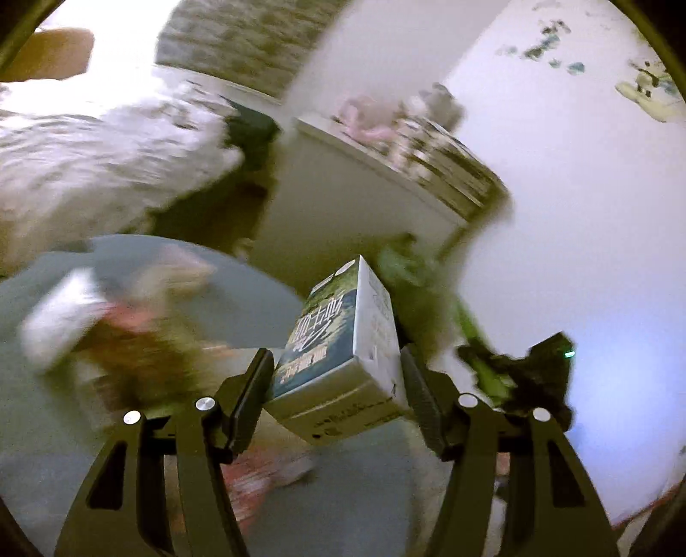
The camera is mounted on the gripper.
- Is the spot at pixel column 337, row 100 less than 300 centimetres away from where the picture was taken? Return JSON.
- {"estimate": true}
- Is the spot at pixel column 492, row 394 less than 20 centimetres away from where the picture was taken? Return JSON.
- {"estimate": false}
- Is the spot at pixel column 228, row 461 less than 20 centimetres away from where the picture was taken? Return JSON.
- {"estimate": true}
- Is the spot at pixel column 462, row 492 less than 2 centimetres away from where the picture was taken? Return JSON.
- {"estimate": false}
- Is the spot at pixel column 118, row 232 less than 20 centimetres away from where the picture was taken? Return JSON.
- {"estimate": false}
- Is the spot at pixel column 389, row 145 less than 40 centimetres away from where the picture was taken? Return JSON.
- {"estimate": false}
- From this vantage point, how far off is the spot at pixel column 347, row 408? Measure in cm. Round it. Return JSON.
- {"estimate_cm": 9}
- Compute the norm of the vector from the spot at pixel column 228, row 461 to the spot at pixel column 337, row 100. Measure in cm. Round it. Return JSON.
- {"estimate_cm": 182}
